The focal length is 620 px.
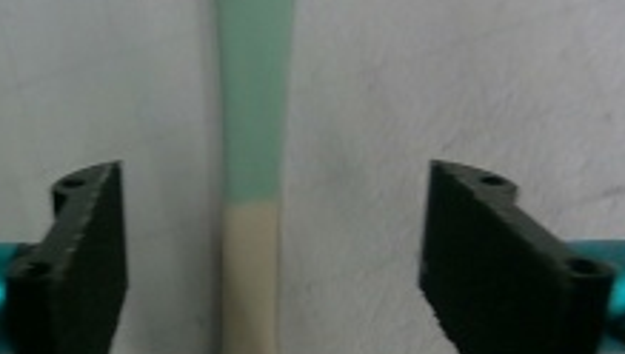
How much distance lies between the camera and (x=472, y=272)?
3.40 inches

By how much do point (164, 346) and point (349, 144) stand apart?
5.7 cm

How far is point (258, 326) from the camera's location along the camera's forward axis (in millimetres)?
125

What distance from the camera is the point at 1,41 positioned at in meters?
0.12

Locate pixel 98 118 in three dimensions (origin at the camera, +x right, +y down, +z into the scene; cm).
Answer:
(-4.5, -1.2, 12.7)

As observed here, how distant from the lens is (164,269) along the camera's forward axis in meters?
0.13

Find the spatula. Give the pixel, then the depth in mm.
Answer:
(255,58), 132 mm

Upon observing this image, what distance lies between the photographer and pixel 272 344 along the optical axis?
12.5 centimetres

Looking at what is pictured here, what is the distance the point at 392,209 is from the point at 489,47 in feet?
0.13

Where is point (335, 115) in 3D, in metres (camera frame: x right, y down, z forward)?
(0.004, -0.013, 0.133)

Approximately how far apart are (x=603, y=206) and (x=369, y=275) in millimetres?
50

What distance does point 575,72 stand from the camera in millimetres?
140

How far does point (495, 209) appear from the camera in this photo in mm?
81

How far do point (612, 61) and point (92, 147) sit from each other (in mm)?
110

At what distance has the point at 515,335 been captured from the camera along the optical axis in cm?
7.7
